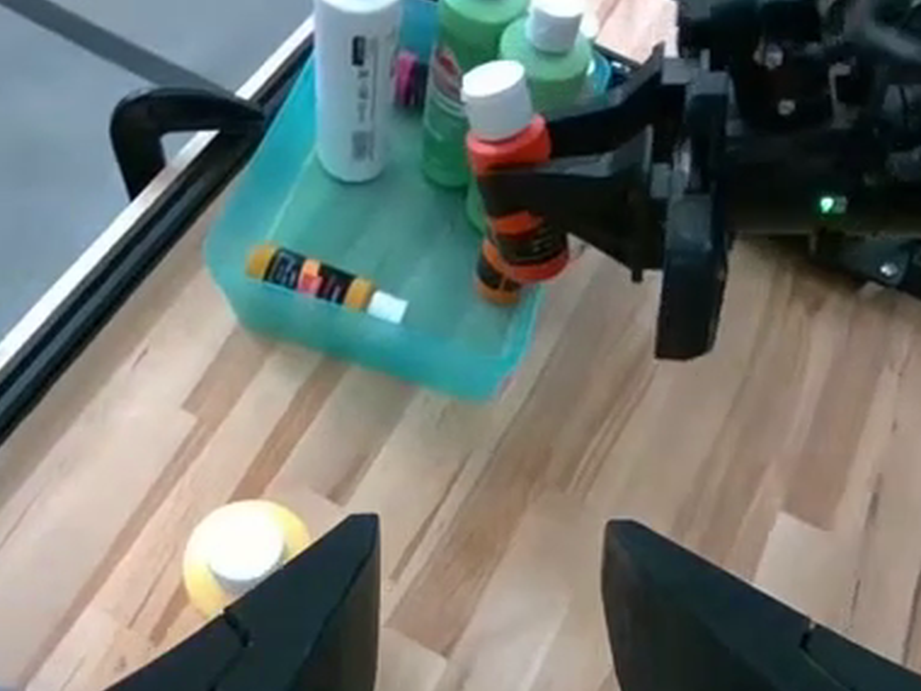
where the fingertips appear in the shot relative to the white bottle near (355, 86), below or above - below
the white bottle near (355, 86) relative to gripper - 5.3 cm to the left, 8.9 cm up and 40.6 cm forward
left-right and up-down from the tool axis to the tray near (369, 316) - 4.1 cm to the left and 3.1 cm down
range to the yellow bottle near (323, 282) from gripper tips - 35.5 cm
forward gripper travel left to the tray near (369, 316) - 32.3 cm
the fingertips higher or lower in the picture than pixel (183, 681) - higher
